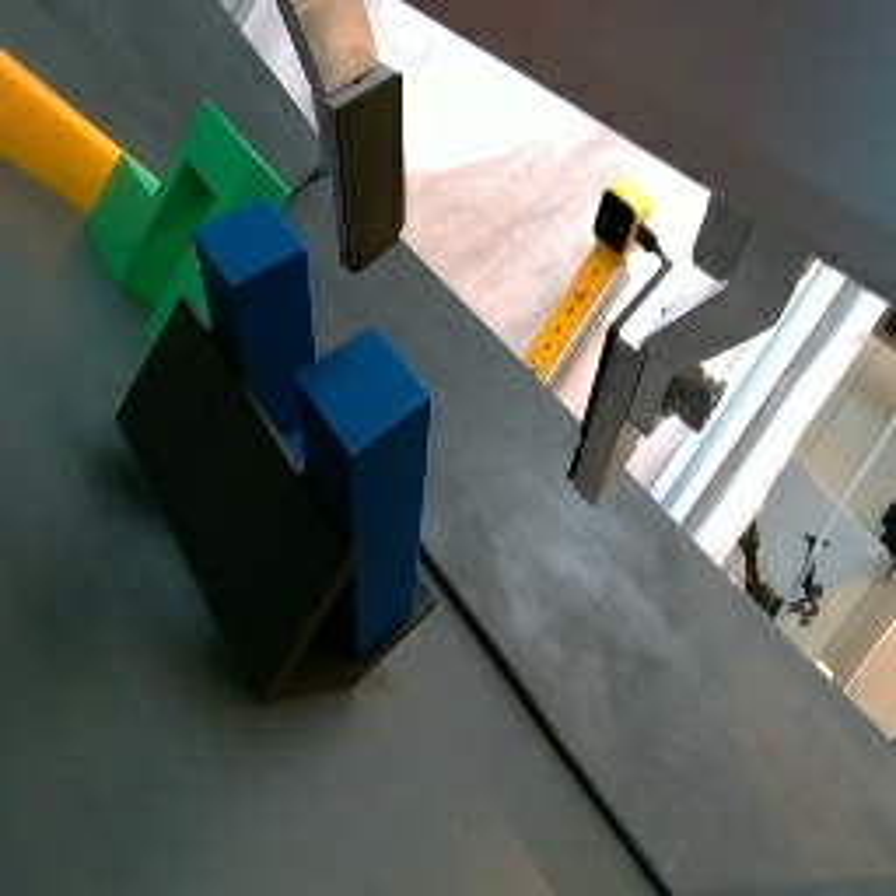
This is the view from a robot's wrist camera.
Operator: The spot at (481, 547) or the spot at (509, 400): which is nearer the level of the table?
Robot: It's the spot at (481, 547).
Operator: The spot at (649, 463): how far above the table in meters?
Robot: It's 0.171 m up.
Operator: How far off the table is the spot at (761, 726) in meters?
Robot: Its height is 0.094 m.
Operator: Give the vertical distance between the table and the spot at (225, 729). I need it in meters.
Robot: Its height is 0.000 m.
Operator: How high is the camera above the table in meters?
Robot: It's 0.104 m up.
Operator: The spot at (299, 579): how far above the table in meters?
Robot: Its height is 0.031 m.
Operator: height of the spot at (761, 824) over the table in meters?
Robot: It's 0.059 m up.
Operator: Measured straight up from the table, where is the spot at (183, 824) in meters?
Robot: Its height is 0.000 m.
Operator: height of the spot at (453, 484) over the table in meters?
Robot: It's 0.044 m up.
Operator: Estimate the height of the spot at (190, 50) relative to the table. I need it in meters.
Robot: Its height is 0.114 m.
